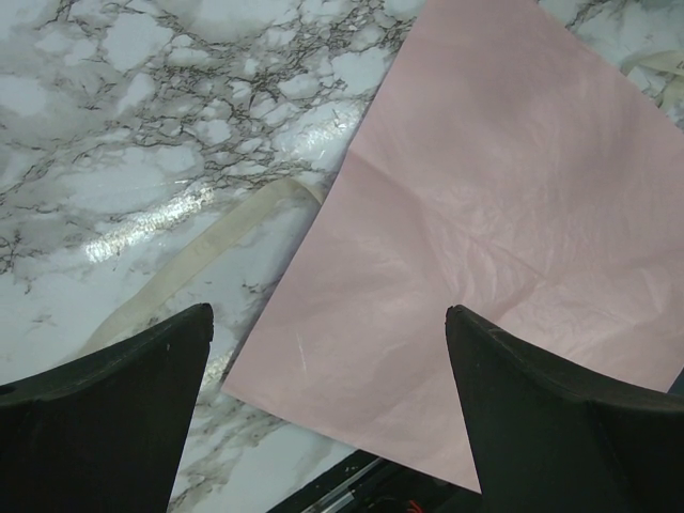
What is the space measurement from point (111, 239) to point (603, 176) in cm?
57.4

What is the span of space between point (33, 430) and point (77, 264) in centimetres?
34.3

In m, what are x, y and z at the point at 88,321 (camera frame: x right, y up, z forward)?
(-0.224, -0.052, 0.362)

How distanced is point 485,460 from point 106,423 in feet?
0.303

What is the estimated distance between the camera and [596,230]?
0.542 meters

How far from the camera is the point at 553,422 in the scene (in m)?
0.075

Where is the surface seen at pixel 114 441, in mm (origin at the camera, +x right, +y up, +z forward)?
(-49, -38, 88)

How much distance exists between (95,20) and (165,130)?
0.101 m

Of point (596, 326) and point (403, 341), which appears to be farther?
point (596, 326)

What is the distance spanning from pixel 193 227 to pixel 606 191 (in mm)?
510

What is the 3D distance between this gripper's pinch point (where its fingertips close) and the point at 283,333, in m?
0.277

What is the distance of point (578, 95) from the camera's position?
1.689ft

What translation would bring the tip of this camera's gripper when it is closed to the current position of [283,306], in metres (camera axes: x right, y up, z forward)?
(-0.054, -0.025, 0.266)

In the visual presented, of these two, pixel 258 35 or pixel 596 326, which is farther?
pixel 596 326

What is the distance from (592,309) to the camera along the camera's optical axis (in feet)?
1.760

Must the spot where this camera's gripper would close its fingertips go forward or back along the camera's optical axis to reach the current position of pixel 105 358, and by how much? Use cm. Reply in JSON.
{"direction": "back", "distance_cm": 5.4}

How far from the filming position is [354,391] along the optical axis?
448 mm

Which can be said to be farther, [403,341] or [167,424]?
[403,341]

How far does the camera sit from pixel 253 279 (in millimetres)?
406

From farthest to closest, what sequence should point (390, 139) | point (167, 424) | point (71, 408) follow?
1. point (390, 139)
2. point (167, 424)
3. point (71, 408)

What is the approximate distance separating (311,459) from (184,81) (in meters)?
0.392

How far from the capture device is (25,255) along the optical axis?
34.3 cm

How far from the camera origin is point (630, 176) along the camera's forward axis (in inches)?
21.73

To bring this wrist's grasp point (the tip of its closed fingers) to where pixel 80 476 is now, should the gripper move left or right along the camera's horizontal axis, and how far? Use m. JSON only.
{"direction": "left", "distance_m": 0.043}

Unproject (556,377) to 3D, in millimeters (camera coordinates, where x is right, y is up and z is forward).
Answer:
(42, -23, 82)

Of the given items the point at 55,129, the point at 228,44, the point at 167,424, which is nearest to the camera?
the point at 167,424

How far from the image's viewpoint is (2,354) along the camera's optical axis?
0.344 meters
